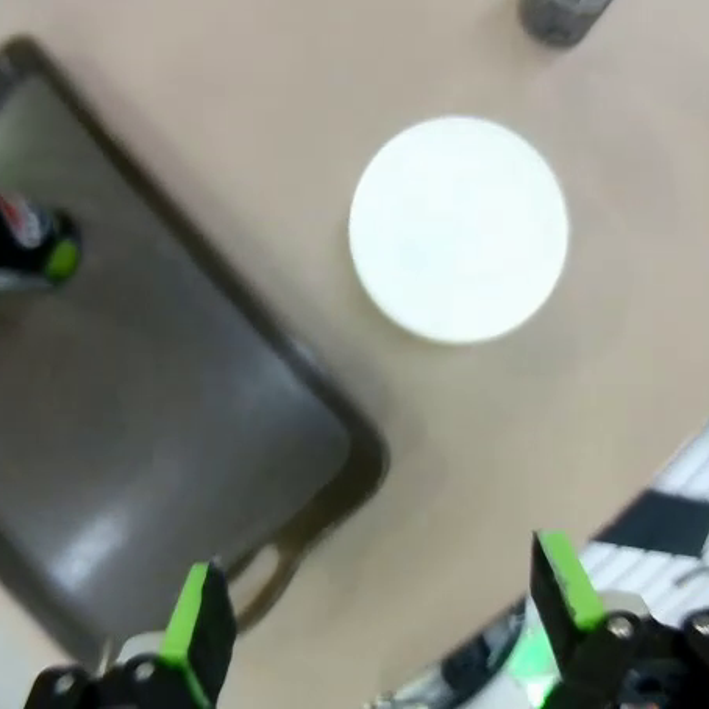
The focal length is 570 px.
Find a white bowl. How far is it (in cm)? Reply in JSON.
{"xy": [461, 230], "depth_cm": 28.0}
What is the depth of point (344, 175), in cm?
32.8
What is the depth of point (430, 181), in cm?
27.9
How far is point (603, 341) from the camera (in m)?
0.33
